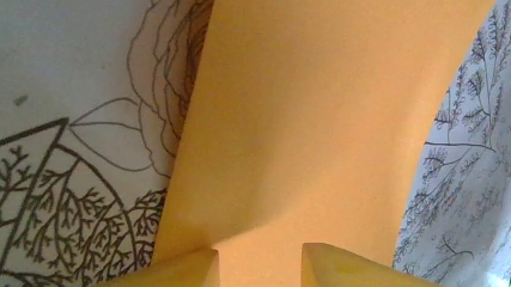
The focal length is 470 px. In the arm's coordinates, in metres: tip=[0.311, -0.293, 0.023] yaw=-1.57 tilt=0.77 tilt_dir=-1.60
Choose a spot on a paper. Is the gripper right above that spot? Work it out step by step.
Paper: at (342, 49)
Going straight down, the gripper lands at: (240, 253)
Error right in the image: about 0.029 m
Error up in the image: about 0.038 m
Image right, in the arm's axes = (cos(yaw), sin(yaw)) = (cos(-1.57), sin(-1.57)) = (0.001, -1.000)
Image up, in the arm's axes = (-sin(yaw), cos(yaw)) = (1.000, 0.001)
Move = error right * image right + error up * image up = 0.029 * (0.001, -1.000) + 0.038 * (1.000, 0.001) = (0.038, -0.029) m
New position = tip + move = (0.311, -0.293) + (0.038, -0.029) = (0.349, -0.322) m
Distance to move = sqrt(0.038^2 + (-0.029)^2) = 0.048 m
Lined up (within 0.02 m)? 0.048 >= 0.02, so no
